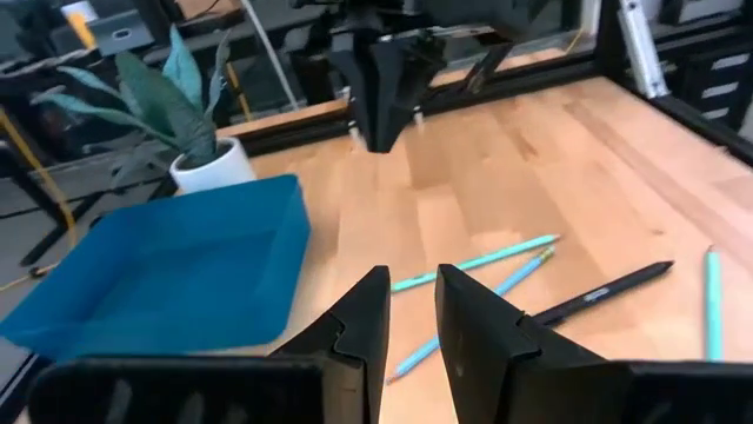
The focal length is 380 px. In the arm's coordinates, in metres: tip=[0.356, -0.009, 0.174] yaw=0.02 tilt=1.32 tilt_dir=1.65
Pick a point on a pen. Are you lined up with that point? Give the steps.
Pen: at (600, 292)
Where the gripper would land if it went straight down: below the picture
Error right in the picture ~ 0.124 m
Error up in the picture ~ 0.128 m
Picture right, in the arm's axes = (cos(yaw), sin(yaw)) = (cos(0.02), sin(0.02)) = (1.000, 0.020)
Picture up, in the arm's axes = (-sin(yaw), cos(yaw)) = (-0.020, 1.000)
Move = error right * picture right + error up * picture up = 0.124 * (1.000, 0.020) + 0.128 * (-0.020, 1.000) = (0.121, 0.130) m
Target = tip + move = (0.356, -0.009) + (0.121, 0.130) = (0.477, 0.121) m
Length of the move = sqrt(0.121**2 + 0.130**2) = 0.178 m
Lined up (within 0.02 m)? 0.178 >= 0.02, so no
